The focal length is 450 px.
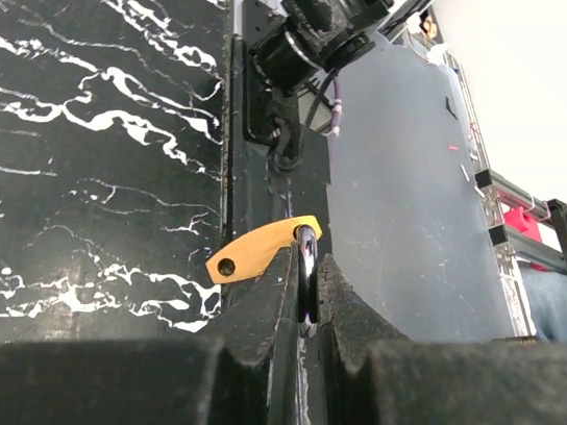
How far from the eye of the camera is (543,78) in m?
2.344

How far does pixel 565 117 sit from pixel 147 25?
2419mm

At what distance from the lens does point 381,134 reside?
0.620 m

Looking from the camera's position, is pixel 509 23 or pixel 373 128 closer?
pixel 373 128

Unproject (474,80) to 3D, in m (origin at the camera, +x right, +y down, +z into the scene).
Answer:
(1.186, -0.816, 2.695)

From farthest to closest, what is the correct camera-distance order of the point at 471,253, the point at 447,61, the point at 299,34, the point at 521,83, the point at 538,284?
the point at 521,83 → the point at 447,61 → the point at 538,284 → the point at 471,253 → the point at 299,34

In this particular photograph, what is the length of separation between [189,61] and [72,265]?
22.6cm

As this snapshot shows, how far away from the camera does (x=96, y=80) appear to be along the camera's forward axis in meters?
0.359

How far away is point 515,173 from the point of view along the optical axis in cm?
236.5

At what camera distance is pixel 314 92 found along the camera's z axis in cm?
52.0

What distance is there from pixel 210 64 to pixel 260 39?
3.25 inches

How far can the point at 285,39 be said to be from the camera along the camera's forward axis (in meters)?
0.438

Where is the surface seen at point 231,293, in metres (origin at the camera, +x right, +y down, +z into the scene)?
(-0.040, 0.065, 0.366)

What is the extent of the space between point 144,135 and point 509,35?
2.820 metres

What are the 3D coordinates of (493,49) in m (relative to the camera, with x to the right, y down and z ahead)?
(1.281, -0.994, 2.635)

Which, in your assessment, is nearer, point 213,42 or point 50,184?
point 50,184

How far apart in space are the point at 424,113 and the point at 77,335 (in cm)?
63.6

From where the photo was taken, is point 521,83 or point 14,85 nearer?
point 14,85

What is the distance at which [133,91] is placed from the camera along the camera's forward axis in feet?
1.237

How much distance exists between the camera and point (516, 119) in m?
2.427

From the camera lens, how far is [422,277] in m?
0.556

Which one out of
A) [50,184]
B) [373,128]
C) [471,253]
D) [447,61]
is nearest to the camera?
[50,184]

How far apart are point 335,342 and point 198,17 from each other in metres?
0.456
